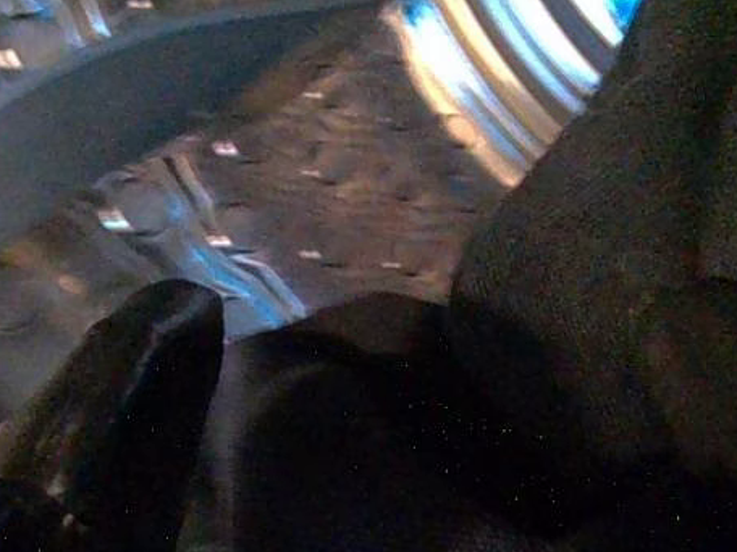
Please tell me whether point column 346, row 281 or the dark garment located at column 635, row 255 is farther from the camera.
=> point column 346, row 281
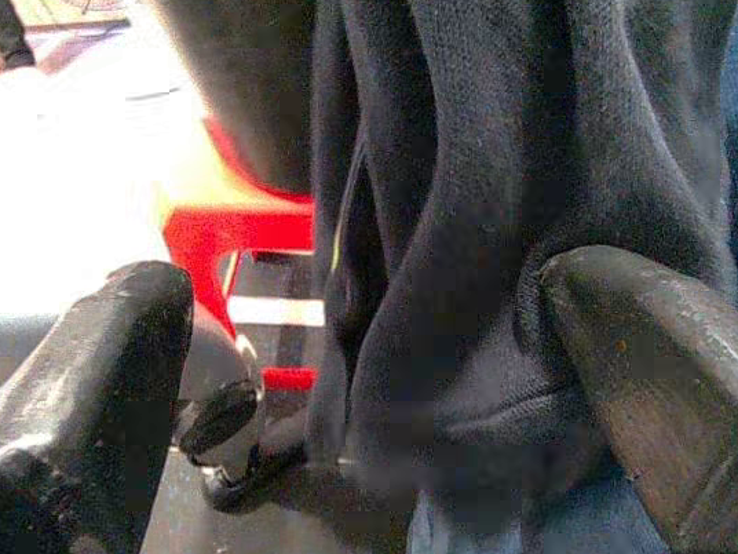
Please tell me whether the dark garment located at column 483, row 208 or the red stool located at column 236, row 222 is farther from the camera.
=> red stool
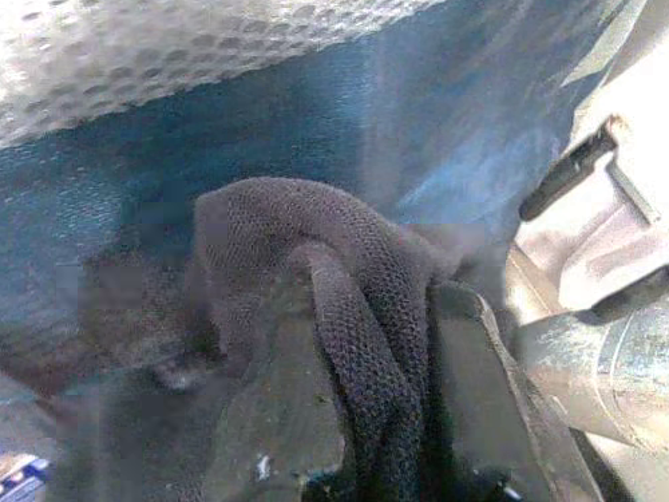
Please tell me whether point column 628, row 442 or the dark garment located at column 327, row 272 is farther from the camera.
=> point column 628, row 442
